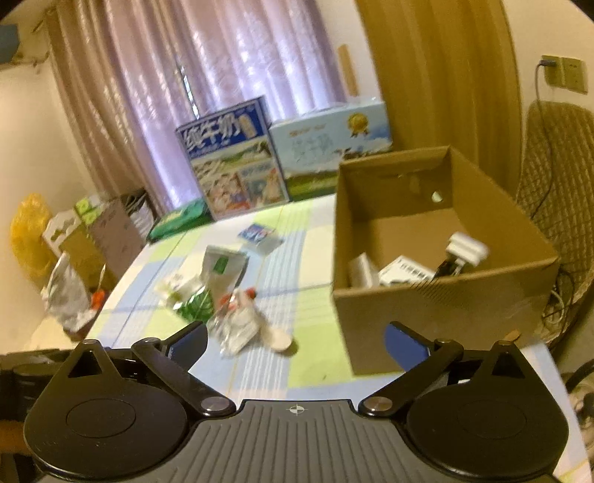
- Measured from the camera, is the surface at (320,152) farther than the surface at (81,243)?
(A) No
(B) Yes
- (A) No
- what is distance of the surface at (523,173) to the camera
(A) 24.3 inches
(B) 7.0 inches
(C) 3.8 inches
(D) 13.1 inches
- (A) 24.3 inches
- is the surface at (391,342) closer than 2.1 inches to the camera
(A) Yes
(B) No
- (B) No
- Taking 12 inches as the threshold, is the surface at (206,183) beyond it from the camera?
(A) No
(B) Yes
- (B) Yes
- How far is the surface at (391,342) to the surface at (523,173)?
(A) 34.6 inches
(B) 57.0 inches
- (A) 34.6 inches
